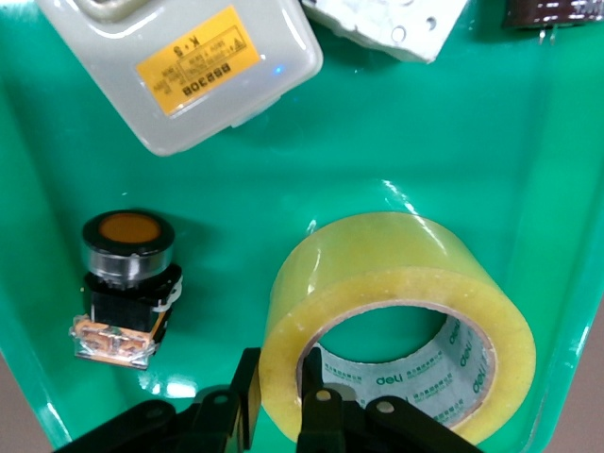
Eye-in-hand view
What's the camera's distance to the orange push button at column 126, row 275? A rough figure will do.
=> 143 mm
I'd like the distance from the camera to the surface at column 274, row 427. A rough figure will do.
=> 219 mm
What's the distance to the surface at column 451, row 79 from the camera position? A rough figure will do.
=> 142 mm
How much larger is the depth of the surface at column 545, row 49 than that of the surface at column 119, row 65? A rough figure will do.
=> 44 mm
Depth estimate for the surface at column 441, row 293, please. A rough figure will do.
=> 127 mm
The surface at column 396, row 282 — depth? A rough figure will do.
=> 126 mm
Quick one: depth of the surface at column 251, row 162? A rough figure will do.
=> 155 mm
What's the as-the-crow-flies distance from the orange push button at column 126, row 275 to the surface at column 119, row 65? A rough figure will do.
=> 81 mm
